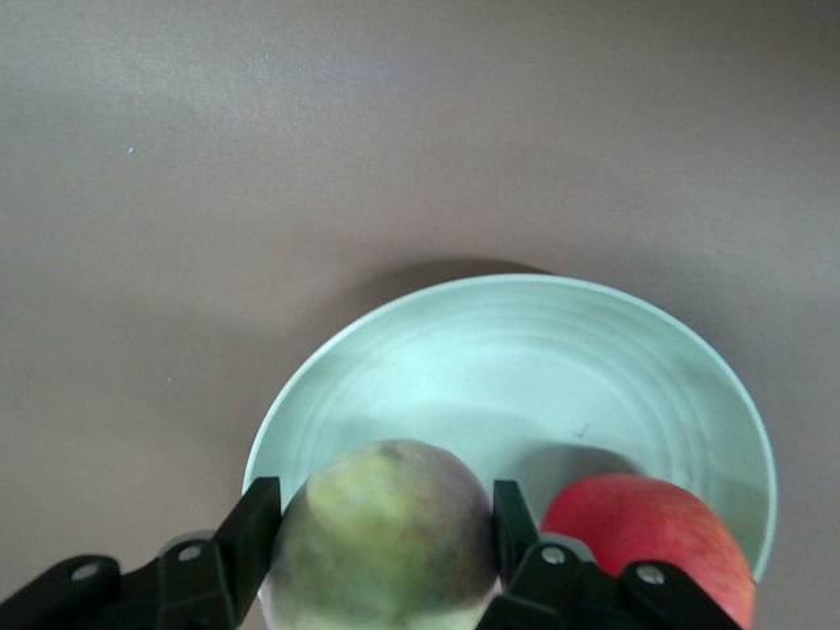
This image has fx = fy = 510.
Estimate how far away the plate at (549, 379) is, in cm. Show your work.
Actual size: about 19.3 cm
Edge pixels: (297, 371), (769, 446)
Size in the image = sqrt((769 - 297)^2 + (446 - 371)^2) = 478 px
Distance = focal length * actual size / size in the image = 510 * 19.3 / 478 = 20.6 cm
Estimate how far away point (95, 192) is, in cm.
20.7
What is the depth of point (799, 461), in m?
0.236
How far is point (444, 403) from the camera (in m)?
0.224
